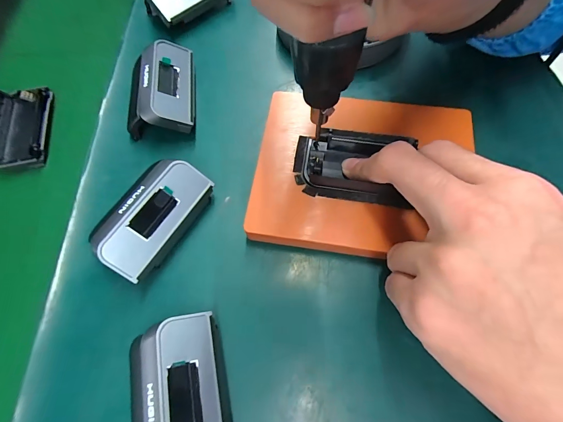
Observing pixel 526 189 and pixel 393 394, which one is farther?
pixel 393 394

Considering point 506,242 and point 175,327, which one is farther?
point 175,327

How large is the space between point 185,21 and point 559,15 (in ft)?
0.902

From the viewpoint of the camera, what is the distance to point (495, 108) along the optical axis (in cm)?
23.0

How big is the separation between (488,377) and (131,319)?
0.175m

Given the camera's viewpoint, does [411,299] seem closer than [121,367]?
Yes

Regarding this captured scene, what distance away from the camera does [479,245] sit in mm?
114

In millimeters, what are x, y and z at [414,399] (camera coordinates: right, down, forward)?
(69, 98, 161)

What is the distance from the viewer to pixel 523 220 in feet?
0.368

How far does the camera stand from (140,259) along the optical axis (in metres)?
0.177

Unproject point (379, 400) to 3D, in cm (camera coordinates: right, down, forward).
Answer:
(5.1, 10.0, 16.3)

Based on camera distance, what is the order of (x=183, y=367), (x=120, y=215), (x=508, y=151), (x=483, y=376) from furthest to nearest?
1. (x=508, y=151)
2. (x=120, y=215)
3. (x=183, y=367)
4. (x=483, y=376)

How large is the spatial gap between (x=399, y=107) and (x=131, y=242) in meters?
0.195

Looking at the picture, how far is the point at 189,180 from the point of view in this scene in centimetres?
19.3

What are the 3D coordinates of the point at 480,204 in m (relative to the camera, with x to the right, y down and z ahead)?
(0.076, -0.002, 0.119)

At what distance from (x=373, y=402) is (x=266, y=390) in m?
0.057

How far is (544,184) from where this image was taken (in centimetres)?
12.1

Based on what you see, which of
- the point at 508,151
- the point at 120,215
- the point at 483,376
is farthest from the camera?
the point at 508,151

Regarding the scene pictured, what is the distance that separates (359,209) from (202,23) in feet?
0.723

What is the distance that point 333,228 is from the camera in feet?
0.601

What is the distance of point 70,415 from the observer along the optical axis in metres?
0.158

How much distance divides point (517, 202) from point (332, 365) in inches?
4.78

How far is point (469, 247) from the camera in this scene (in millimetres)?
115
